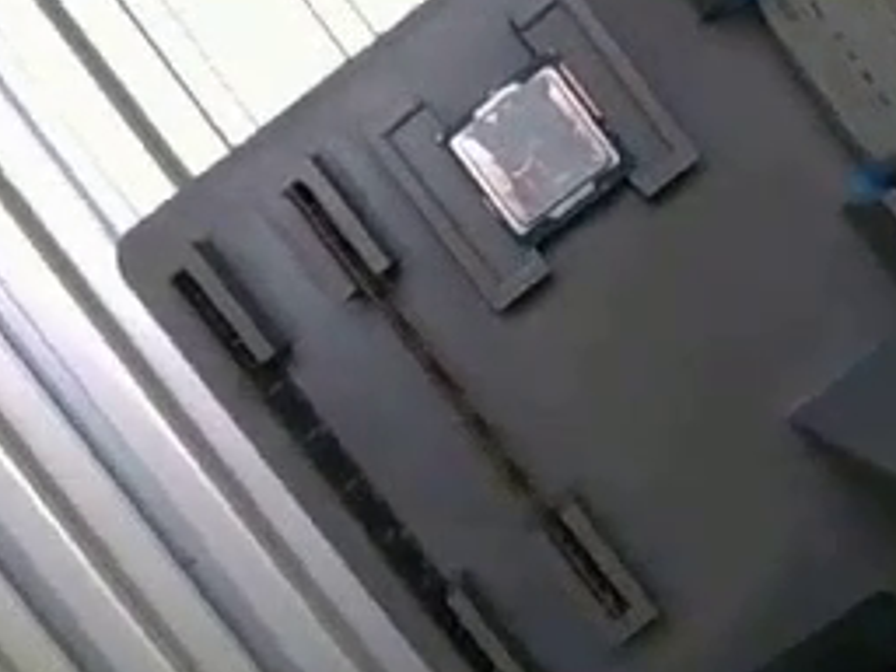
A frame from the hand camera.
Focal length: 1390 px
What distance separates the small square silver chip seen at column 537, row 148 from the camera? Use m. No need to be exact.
I'd estimate 0.34 m.
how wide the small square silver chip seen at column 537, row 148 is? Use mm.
Around 33 mm across.
